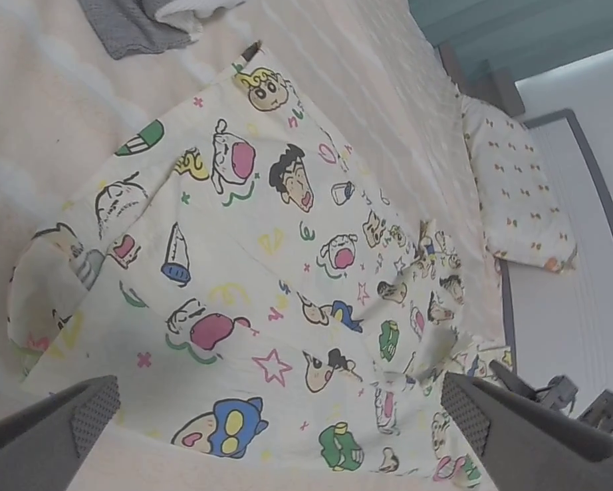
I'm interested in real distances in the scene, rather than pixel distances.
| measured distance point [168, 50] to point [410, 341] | 39.9 centimeters |
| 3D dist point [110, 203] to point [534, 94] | 187.8 centimeters |
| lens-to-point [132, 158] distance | 17.5 centimeters |
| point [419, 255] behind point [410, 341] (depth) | 8.0 centimeters |
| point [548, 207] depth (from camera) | 105.7 centimeters |
